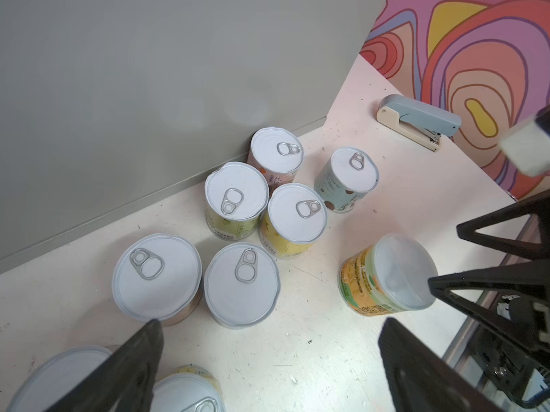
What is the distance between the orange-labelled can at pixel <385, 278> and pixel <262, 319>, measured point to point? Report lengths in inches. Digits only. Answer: 5
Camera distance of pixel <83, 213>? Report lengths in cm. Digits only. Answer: 24
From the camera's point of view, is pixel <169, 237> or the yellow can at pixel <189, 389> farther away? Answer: pixel <169, 237>
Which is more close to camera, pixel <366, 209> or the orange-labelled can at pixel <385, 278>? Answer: orange-labelled can at pixel <385, 278>
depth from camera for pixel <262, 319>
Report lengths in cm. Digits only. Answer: 22
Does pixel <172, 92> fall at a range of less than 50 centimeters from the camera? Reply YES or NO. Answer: YES
